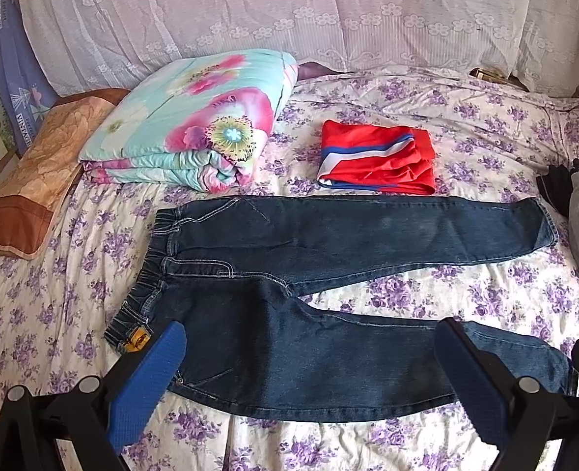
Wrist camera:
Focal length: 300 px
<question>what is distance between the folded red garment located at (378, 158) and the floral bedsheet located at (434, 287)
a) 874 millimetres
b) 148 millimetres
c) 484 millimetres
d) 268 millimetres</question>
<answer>d</answer>
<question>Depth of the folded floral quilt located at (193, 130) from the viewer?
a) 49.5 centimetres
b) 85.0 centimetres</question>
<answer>a</answer>
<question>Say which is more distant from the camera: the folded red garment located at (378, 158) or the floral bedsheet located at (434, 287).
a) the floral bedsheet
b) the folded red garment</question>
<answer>b</answer>
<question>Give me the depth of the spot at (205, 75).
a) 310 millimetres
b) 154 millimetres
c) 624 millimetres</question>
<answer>c</answer>
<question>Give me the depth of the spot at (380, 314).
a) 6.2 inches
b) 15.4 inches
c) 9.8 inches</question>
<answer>b</answer>
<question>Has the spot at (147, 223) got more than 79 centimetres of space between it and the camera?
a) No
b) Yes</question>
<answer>a</answer>
